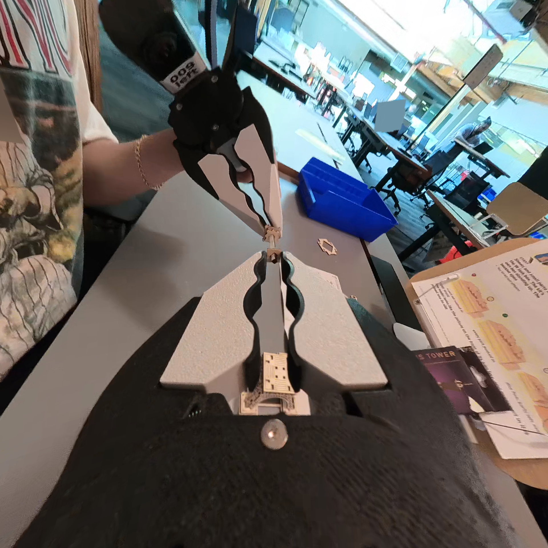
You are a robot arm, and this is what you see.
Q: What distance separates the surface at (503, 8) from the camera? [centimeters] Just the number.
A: 330.8
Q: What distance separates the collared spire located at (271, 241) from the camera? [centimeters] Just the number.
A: 18.5
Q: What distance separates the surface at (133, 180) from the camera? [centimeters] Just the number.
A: 33.9
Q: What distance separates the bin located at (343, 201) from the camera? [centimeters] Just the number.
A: 64.0
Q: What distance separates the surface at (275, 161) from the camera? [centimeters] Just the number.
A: 21.1
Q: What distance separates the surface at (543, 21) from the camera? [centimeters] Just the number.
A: 369.6
